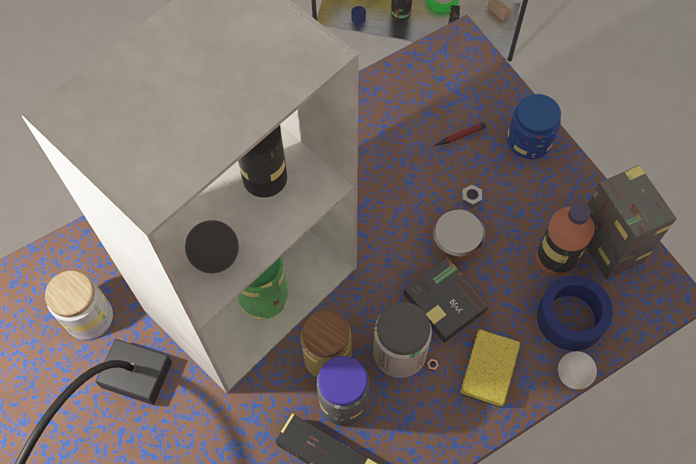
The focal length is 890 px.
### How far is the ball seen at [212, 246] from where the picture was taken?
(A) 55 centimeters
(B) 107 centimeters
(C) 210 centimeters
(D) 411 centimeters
B

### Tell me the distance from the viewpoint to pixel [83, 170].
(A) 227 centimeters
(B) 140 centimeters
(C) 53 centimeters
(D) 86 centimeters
D

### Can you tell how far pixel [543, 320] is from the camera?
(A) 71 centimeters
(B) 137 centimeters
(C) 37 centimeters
B

